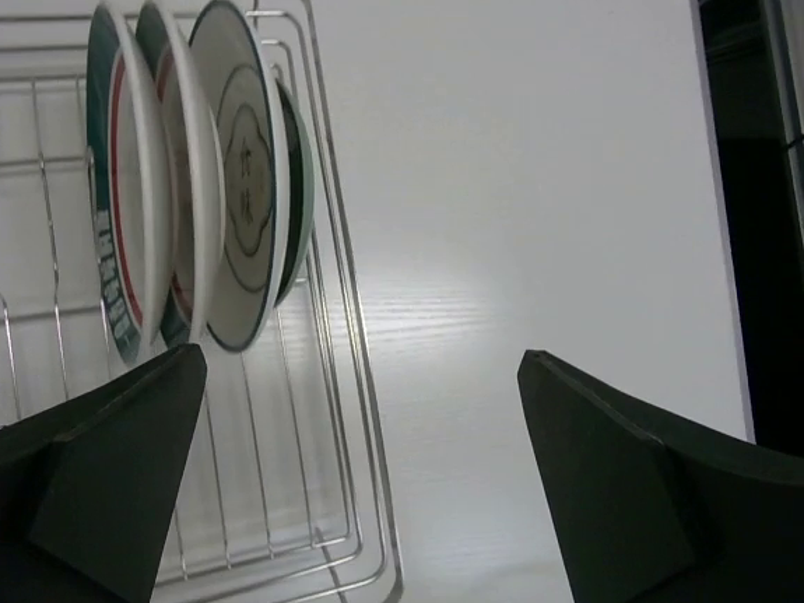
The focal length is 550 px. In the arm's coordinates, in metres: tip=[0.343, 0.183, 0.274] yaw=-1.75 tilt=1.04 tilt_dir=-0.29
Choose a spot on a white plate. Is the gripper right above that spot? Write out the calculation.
White plate: pixel (242, 95)
Going straight down, the gripper lands at: (290, 370)
Gap right in the picture: about -0.039 m
Gap up in the picture: about 0.149 m
Picture right, in the arm's axes = (cos(yaw), sin(yaw)) = (cos(-1.75), sin(-1.75)) = (-0.178, -0.984)
Picture up, in the arm's axes = (-sin(yaw), cos(yaw)) = (0.984, -0.178)
Move = gap right * picture right + gap up * picture up = -0.039 * (-0.178, -0.984) + 0.149 * (0.984, -0.178) = (0.154, 0.012) m
Goal = tip + move = (0.343, 0.183) + (0.154, 0.012) = (0.497, 0.195) m
Distance to move = sqrt(0.154^2 + 0.012^2) = 0.154 m
Lined up (within 0.02 m)? 0.154 >= 0.02, so no
